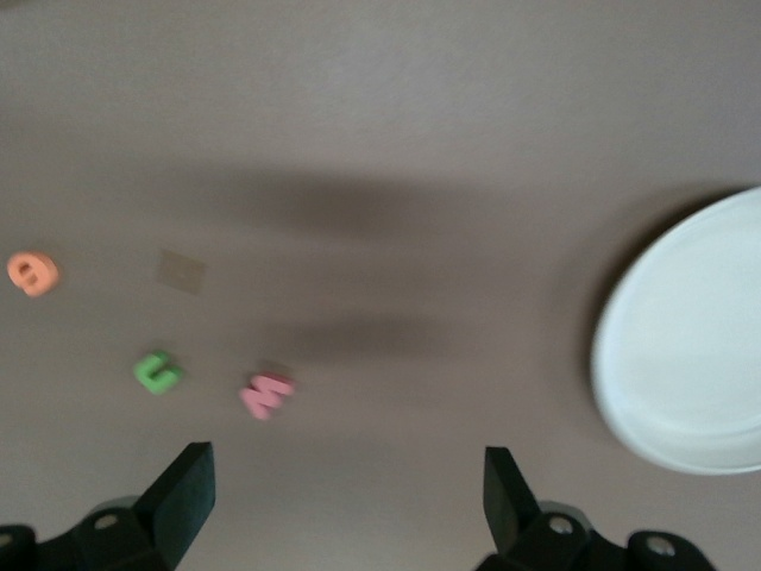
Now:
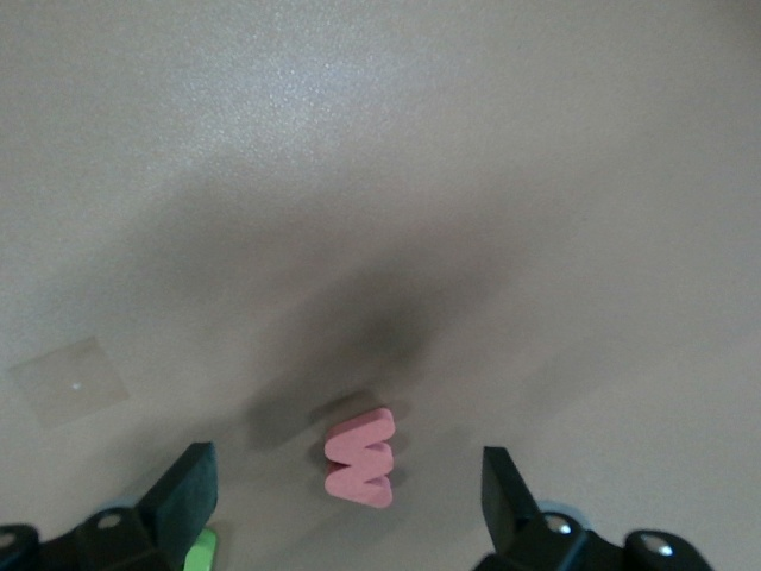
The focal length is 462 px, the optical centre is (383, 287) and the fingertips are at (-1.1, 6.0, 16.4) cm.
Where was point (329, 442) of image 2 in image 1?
[256, 376]
